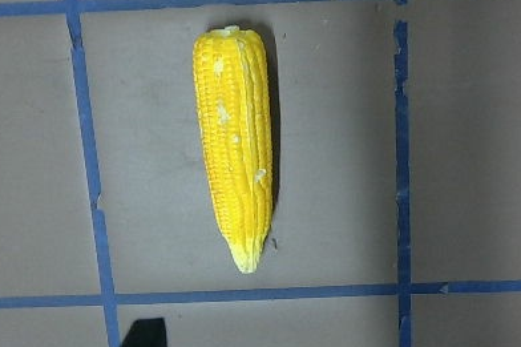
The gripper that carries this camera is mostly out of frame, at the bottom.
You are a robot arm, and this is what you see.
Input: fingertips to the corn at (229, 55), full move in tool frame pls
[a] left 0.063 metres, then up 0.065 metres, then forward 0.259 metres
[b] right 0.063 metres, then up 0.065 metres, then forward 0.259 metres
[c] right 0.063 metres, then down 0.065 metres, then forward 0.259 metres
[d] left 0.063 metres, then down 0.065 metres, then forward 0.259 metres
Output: a
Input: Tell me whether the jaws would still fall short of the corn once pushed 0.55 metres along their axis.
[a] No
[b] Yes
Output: a
